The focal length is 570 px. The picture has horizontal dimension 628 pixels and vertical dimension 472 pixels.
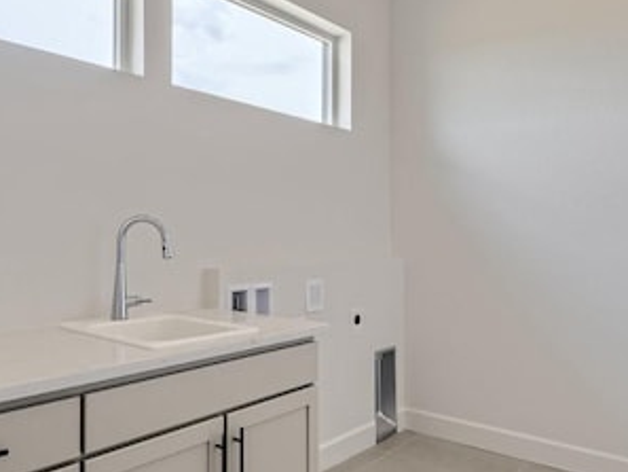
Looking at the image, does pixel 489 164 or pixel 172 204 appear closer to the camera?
pixel 172 204

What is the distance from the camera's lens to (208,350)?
1.48 meters

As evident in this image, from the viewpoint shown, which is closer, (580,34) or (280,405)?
(280,405)

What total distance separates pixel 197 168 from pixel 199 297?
51 centimetres

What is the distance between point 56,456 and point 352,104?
251 centimetres

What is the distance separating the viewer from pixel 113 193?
191 centimetres

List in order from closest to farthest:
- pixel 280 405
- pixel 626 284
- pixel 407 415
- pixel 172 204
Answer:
pixel 280 405
pixel 172 204
pixel 626 284
pixel 407 415

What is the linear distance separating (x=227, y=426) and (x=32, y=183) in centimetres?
94

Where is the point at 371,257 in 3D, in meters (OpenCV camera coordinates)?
(0.30, 0.12, 3.35)

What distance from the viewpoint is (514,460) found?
123 inches

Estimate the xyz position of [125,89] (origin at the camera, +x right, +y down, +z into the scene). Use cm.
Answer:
(-68, -52, 195)

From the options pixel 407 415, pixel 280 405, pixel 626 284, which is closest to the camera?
pixel 280 405

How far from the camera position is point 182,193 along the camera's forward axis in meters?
2.16

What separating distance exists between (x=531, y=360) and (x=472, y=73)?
157 centimetres

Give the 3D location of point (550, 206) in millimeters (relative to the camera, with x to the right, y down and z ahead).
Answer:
(1155, -151, 3086)

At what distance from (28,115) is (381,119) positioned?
7.39ft

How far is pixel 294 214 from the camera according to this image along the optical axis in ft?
9.03

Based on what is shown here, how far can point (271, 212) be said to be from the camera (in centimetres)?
260

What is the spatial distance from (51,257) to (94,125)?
1.53ft

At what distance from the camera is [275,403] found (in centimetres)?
173

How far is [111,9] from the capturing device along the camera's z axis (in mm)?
2031

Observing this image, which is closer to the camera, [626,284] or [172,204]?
[172,204]

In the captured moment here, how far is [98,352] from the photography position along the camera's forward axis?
135cm
